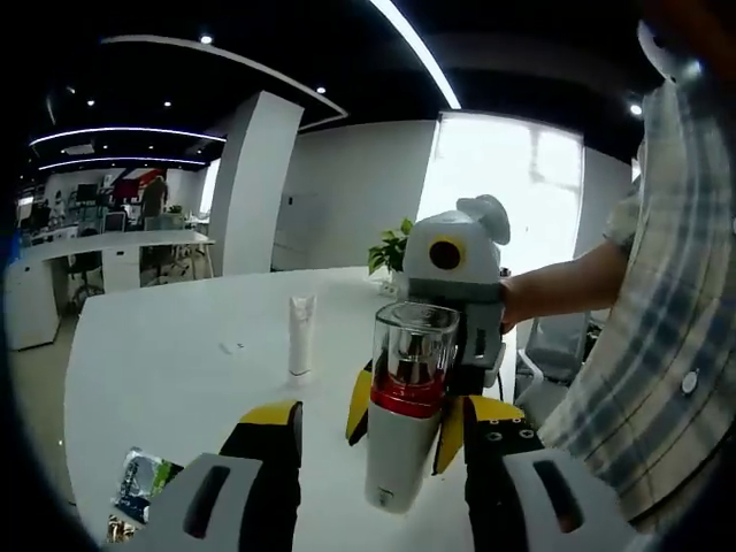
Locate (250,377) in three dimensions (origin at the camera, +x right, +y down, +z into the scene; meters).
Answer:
(-0.252, 0.168, 0.405)

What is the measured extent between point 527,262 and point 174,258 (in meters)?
4.21

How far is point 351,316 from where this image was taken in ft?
2.72

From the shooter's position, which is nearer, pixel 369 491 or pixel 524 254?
pixel 369 491

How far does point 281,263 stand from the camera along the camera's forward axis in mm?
3654

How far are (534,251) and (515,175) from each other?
2.680 ft

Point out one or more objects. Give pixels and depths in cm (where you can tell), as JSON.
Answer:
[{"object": "potted plant", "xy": [391, 247], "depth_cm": 115.4}, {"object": "white tube", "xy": [301, 336], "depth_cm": 39.7}, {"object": "white table", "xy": [173, 368]}, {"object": "white bottle", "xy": [397, 443], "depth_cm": 10.7}]

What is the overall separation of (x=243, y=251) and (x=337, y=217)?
1.29 meters

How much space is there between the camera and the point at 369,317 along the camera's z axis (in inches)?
33.58

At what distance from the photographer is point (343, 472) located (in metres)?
0.26

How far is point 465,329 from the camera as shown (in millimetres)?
166

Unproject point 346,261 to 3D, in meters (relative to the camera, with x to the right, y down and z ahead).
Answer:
(-0.416, -0.382, 3.079)

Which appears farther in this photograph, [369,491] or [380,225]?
[380,225]

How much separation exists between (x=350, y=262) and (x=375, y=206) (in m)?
0.78

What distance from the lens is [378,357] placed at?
0.11m

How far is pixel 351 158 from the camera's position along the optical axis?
9.464 feet

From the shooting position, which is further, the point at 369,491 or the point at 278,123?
the point at 278,123

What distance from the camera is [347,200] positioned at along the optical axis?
2.97 metres
